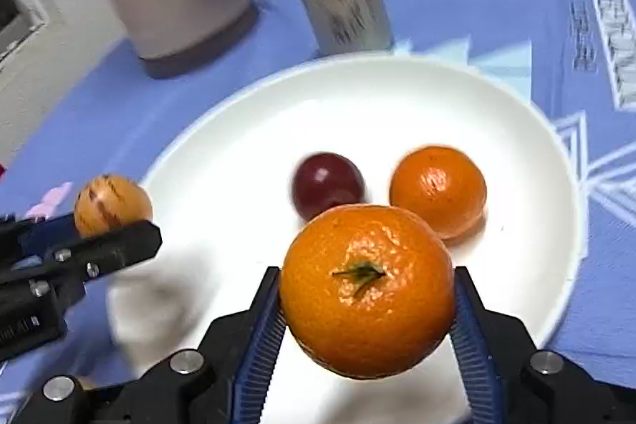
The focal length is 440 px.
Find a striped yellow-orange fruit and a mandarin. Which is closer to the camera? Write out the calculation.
Striped yellow-orange fruit: at (111, 200), depth ~ 16.8 cm
Mandarin: at (365, 275), depth ~ 9.8 cm
Compare the depths: 9.8 < 16.8
Closer: mandarin
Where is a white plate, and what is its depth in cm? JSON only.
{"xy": [226, 217], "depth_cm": 27.1}
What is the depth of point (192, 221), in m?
0.27
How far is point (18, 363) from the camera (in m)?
0.23
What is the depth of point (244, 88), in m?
0.39
